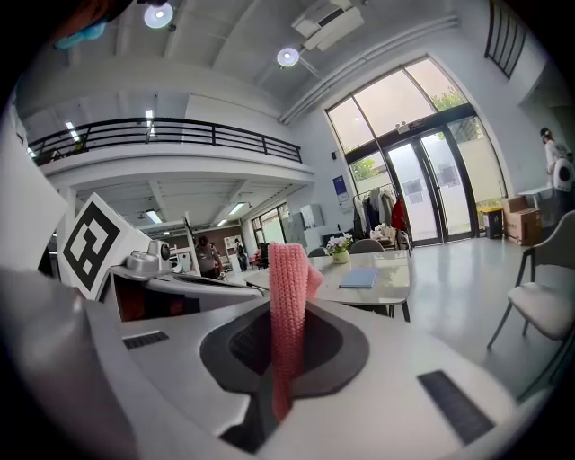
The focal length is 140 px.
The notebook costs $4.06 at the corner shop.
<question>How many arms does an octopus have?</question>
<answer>Eight arms</answer>
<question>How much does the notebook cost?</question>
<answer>$4.06</answer>
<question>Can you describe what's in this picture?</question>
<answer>A pink knitted piece of fabric is held up in front of the camera in a bright, high-ceilinged room with tables, chairs, a balcony and tall glass doors.</answer>
<question>Tell me the distance from the viewpoint to point (416, 238). Give it in metres. No need to be exact.</question>
<answer>2.5</answer>
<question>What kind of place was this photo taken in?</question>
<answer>A large indoor room with a high ceiling</answer>
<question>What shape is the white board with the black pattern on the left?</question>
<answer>It is a square, tilted to one side.</answer>
